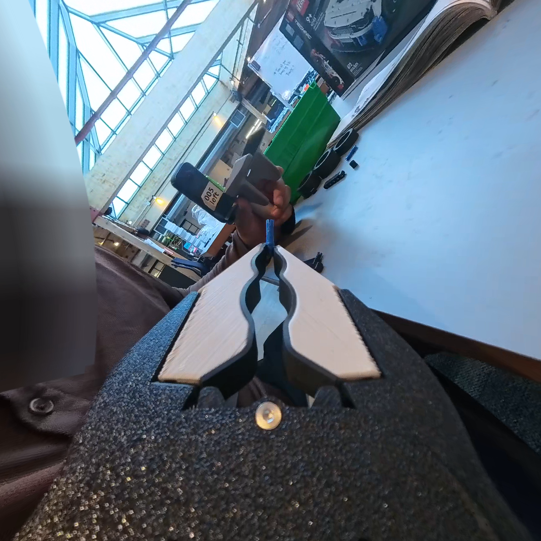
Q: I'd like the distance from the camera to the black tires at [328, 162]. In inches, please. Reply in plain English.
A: Relative to the camera, the black tires at [328, 162] sits at a depth of 14.4 inches.
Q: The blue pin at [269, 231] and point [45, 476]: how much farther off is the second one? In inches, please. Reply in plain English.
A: The camera's distance to point [45, 476] is greater than its distance to the blue pin at [269, 231] by 1.1 inches.
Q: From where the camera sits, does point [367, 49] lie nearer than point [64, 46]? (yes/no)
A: yes
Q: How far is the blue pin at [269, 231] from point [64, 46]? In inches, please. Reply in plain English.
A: Between the blue pin at [269, 231] and point [64, 46], the distance is 297.1 inches.
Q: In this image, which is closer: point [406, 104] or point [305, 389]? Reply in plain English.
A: Comparing point [406, 104] with point [305, 389], the nearer to the camera is point [305, 389].
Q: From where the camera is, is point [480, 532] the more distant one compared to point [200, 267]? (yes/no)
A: no
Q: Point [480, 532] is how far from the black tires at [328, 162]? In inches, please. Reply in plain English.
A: A string stretched from the black tires at [328, 162] to point [480, 532] would measure 15.7 inches.
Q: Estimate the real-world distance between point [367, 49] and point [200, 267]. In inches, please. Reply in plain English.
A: The distance of point [367, 49] from point [200, 267] is about 122.1 inches.
